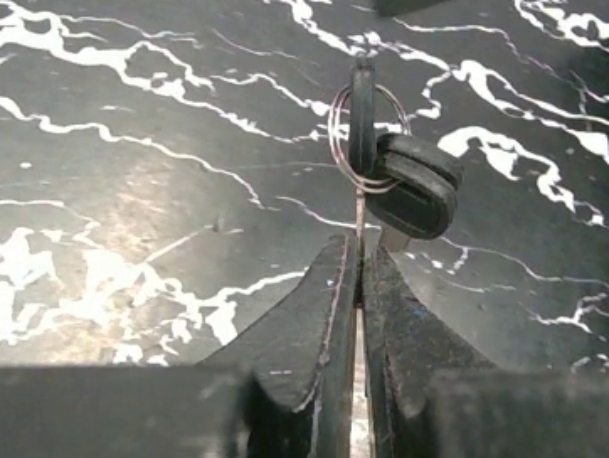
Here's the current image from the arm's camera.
| camera depth of pixel (46, 81) | 11.5 inches |
| pixel (46, 81) to pixel (298, 268) straight line | 5.4 inches |
| pixel (298, 268) distance to camera | 11.4 inches |
